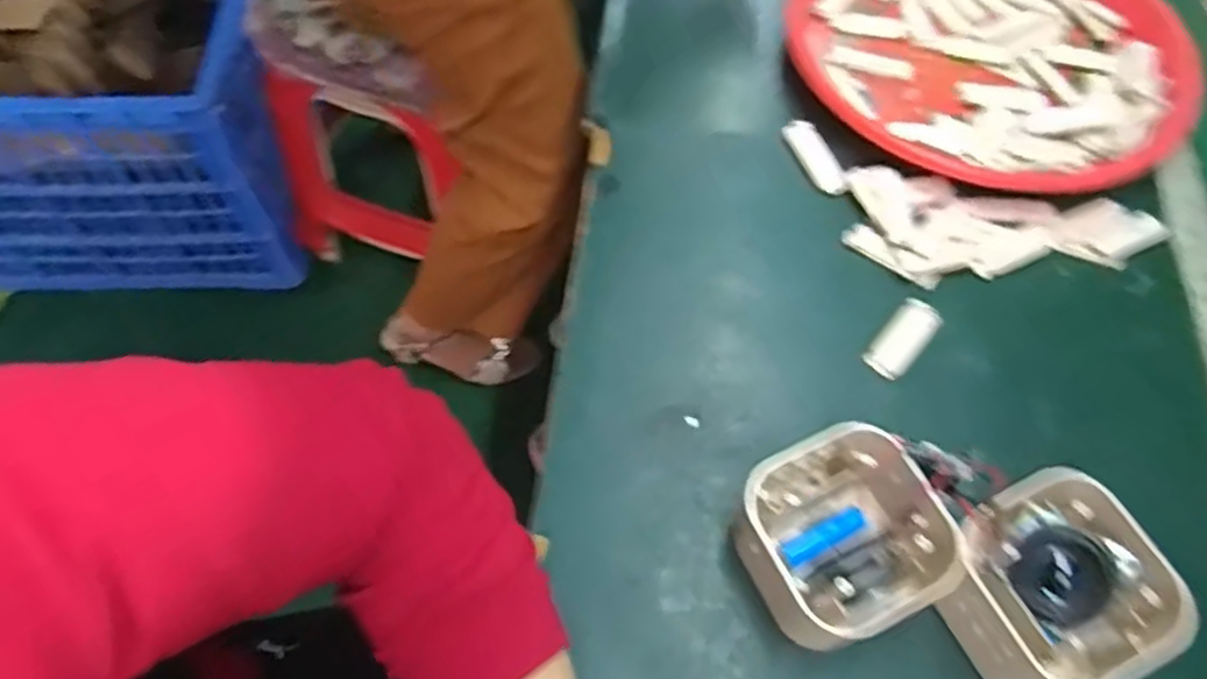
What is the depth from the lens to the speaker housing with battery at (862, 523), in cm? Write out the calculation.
Edges: (793, 445), (893, 626)
True size across the line of sight ≈ 10.5 cm
Apparent size = √((893 − 793)² + (626 − 445)²) = 207 px
Focal length ≈ 800 px
Distance from the camera = focal length × true size / apparent size = 800 × 10.5 / 207 = 40.6 cm
